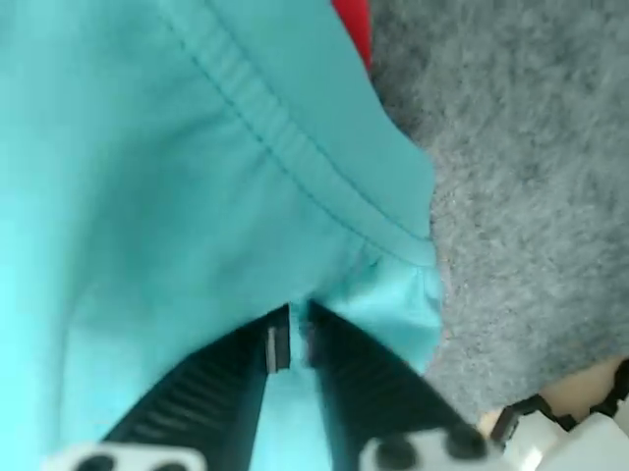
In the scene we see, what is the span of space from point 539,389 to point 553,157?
10.7 centimetres

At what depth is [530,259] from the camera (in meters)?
0.166

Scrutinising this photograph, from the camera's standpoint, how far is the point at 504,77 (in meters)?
0.133

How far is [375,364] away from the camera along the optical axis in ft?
0.331

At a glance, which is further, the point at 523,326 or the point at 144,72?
the point at 523,326

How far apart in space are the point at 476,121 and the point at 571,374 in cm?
12.8

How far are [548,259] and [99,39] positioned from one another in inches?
6.31

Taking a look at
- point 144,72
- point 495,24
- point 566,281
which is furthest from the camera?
point 566,281

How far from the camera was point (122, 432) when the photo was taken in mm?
81

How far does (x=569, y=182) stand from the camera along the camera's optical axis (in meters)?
0.153

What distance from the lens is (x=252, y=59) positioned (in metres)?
0.083

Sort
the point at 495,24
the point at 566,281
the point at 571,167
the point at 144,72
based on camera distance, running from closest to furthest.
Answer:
the point at 144,72
the point at 495,24
the point at 571,167
the point at 566,281

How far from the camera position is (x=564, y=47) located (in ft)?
0.431

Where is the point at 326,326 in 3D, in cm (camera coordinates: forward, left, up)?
(11.5, -0.4, -2.3)

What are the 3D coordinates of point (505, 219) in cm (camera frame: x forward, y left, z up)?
(15.6, -6.8, 0.6)

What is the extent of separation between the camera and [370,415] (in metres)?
0.086

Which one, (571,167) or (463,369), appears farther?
(463,369)

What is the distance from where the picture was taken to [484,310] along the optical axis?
0.173 metres

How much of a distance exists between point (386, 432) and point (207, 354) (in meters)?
0.045

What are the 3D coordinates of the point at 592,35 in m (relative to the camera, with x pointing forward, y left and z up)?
(0.131, -0.082, 0.059)

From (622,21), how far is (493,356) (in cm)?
12.6

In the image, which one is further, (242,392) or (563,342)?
(563,342)

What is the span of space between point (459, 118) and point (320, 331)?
7.8cm
